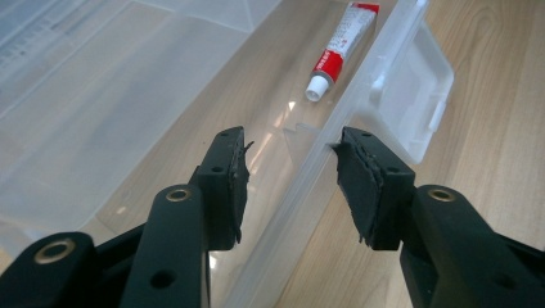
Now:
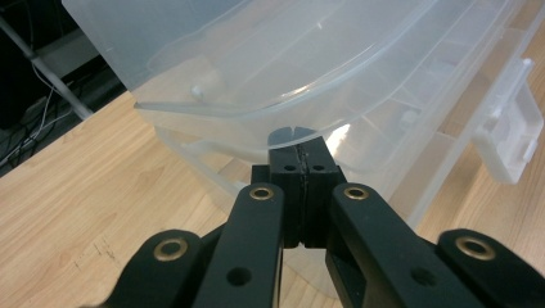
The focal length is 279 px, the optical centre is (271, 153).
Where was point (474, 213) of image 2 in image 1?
hidden
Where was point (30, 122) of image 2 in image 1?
out of view
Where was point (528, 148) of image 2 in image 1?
[436, 112]
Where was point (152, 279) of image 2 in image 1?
on the gripper
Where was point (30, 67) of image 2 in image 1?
out of view
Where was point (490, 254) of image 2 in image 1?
on the gripper
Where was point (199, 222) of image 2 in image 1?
hidden
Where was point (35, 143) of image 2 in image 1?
out of view
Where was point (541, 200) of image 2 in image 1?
[461, 164]
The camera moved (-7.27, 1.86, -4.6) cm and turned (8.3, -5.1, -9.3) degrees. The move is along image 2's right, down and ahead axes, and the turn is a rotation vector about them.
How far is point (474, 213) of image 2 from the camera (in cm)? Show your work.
Match in image 1: hidden, so can't triangulate
Depth ≈ 22.3 cm
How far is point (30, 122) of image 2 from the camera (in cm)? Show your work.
Match in image 1: out of view, so can't triangulate
Depth ≈ 157.4 cm
